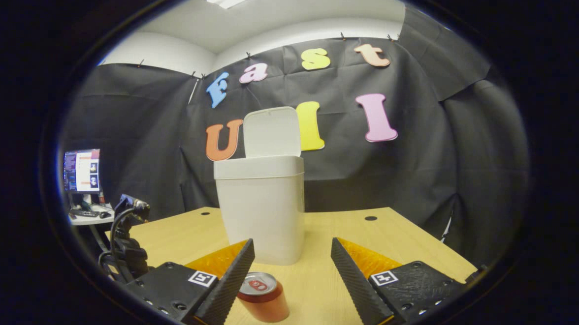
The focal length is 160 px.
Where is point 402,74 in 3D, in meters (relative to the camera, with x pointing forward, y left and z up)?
(0.597, -0.647, 0.607)

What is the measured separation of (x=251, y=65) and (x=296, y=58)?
37.1cm

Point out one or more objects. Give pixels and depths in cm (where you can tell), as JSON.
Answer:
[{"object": "monitor", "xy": [81, 170]}, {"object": "bin", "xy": [262, 207], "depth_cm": 31.8}, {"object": "can", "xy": [263, 295]}]

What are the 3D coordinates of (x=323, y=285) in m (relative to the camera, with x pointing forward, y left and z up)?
(0.221, -0.069, -0.285)

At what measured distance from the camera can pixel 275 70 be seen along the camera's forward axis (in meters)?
0.927

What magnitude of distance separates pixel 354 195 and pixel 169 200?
1.265 metres

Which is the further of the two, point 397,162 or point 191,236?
point 397,162

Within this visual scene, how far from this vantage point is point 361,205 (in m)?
0.689

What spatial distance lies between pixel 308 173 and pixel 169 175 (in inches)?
41.14

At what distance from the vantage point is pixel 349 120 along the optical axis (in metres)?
0.724

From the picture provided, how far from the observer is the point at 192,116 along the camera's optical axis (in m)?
1.144

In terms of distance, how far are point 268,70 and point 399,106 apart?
0.890 meters

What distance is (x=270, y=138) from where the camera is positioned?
49.2cm

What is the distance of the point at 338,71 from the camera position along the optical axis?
76.9cm

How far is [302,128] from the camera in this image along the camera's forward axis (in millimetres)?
816

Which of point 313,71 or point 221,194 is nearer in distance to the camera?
point 221,194

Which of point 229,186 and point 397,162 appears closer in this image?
point 229,186

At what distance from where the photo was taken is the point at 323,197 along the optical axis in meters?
0.745
